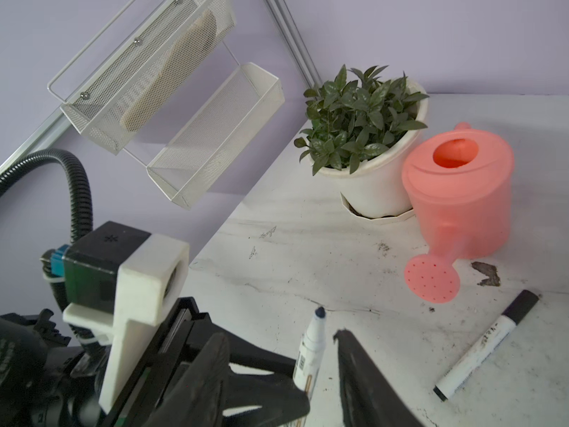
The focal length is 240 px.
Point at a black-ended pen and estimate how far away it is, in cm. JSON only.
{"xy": [526, 300], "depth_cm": 24.3}
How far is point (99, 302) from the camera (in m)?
0.107
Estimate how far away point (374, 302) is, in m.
0.335
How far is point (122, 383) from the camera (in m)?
0.129
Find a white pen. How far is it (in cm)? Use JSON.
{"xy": [312, 346], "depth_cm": 12.5}
